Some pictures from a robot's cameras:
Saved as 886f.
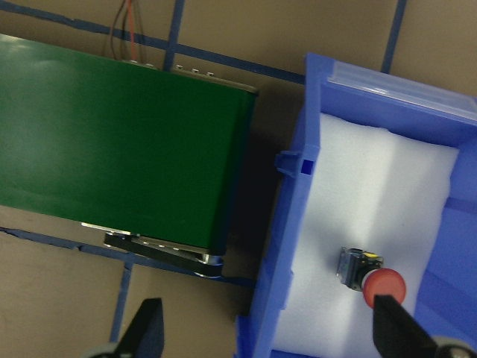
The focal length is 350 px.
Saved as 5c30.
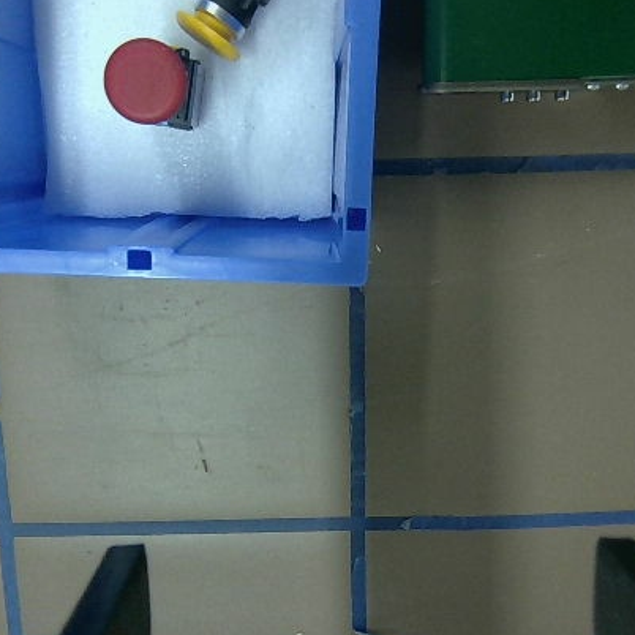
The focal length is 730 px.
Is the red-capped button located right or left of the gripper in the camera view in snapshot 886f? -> right
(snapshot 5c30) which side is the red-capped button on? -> left
